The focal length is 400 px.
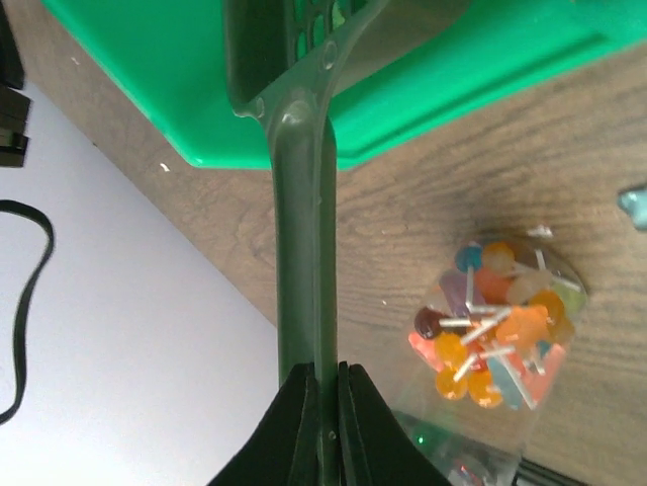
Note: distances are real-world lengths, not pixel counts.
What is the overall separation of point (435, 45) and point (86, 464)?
707mm

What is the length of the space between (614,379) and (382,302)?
0.16m

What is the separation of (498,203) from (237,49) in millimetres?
122

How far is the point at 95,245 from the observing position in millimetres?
596

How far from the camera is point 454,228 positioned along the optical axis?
0.20 meters

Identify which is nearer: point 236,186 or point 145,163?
point 236,186

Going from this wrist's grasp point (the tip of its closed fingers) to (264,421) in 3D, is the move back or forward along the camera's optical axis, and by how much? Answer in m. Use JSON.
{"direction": "back", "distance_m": 0.031}

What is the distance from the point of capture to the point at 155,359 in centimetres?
62.6

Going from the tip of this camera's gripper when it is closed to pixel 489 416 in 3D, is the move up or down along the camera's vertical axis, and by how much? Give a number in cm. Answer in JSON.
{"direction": "down", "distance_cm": 3.9}

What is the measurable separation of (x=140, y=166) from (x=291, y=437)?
507 millimetres

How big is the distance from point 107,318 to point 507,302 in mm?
601

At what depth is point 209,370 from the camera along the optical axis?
2.188 feet

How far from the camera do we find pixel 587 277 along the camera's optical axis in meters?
0.17

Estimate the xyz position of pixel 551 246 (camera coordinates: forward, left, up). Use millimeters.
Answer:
(166, -98, -2)

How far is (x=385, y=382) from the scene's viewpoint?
1.588ft

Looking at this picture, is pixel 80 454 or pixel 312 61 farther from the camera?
pixel 80 454

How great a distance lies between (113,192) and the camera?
61.3 centimetres

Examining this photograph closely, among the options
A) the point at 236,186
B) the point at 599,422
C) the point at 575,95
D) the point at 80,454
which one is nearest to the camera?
the point at 575,95

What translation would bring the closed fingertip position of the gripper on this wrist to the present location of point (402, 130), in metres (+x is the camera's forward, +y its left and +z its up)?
(0.032, -0.025, 0.071)

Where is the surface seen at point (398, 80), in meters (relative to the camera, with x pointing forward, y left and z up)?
(0.108, -0.021, 0.044)

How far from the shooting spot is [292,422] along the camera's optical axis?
0.209ft

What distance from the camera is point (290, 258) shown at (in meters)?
0.09

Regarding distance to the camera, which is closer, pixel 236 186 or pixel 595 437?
pixel 595 437

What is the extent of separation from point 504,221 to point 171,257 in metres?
0.58

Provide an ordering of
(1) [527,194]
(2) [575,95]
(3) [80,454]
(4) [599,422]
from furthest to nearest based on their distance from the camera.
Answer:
(3) [80,454], (4) [599,422], (1) [527,194], (2) [575,95]

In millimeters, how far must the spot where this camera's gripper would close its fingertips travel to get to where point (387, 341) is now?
295

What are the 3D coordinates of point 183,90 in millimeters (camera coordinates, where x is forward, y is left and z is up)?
(127, 45, 49)
